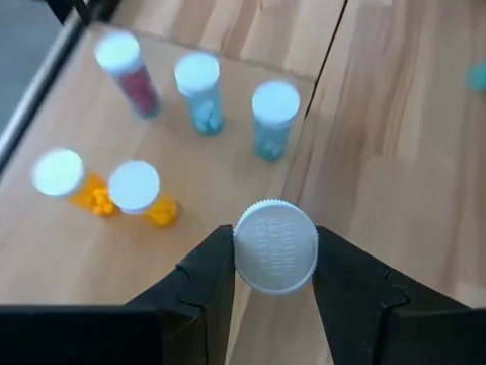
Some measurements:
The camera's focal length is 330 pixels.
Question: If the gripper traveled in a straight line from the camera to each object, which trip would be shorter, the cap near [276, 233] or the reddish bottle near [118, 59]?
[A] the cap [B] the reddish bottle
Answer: [A] the cap

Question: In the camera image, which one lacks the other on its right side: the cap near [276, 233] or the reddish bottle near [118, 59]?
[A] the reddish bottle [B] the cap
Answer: [B] the cap

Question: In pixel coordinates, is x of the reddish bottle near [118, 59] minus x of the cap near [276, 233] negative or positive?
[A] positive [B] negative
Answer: [B] negative

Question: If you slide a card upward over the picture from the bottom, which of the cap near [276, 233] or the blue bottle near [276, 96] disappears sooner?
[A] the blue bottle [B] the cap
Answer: [B] the cap

